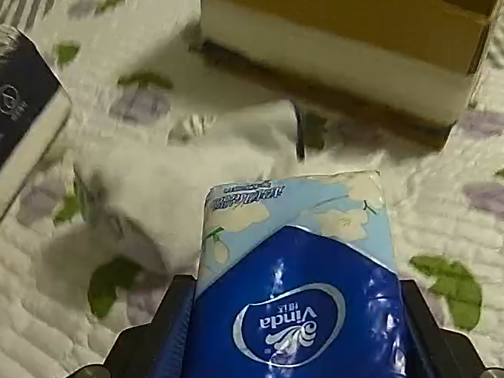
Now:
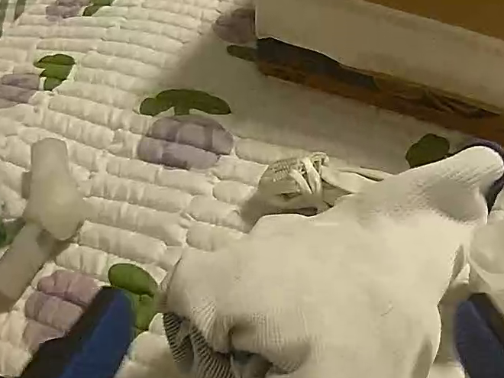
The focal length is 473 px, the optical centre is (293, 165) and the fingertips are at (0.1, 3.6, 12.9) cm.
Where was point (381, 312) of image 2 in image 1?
[170, 180]
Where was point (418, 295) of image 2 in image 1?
[207, 179]
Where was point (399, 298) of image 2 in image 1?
[188, 177]
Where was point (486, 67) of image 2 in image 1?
[358, 65]
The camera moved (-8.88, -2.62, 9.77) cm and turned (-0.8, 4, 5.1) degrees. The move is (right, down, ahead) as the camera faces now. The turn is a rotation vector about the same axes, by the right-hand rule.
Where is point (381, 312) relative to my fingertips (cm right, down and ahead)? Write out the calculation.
Match in image 1: (170, 180)
Lens distortion: small
Without the rotation = (170, 180) rotated by (0.8, -4, -5.1) degrees = (136, 186)
Disparity in x = 136 - 381 = -245 px
Pixels from centre = 136 - 293 = -157 px
Depth = (focal length * move right - pixels from centre * move ahead) / disparity = (473 * (-8.88) - (-157) * 9.77) / (-245) = (-4200.24 - (-1533.89)) / (-245) = -2666.35 / (-245) = 10.9 cm
Right of the camera ~ 2.1 cm
Down from the camera ~ 3.6 cm
Offset = (right, down, depth) - fingertips = (2.1, 3.6, 10.9) - (0.1, 3.6, 12.9) = (2.0, 0.0, -2.0) cm
Is that point where the fingertips would close? maybe
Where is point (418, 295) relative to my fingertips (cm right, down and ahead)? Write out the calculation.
Match in image 1: (207, 179)
Lens distortion: small
Without the rotation = (207, 179) rotated by (0.8, -4, -5.1) degrees = (174, 182)
Disparity in x = 174 - 418 = -244 px
Pixels from centre = 174 - 293 = -119 px
Depth = (focal length * move right - pixels from centre * move ahead) / disparity = (473 * (-8.88) - (-119) * 9.77) / (-244) = (-4200.24 - (-1162.63)) / (-244) = -3037.61 / (-244) = 12.4 cm
Right of the camera ~ 3.5 cm
Down from the camera ~ 3.6 cm
Offset = (right, down, depth) - fingertips = (3.5, 3.6, 12.4) - (0.1, 3.6, 12.9) = (3.4, 0.0, -0.5) cm
Is that point where the fingertips would close? maybe
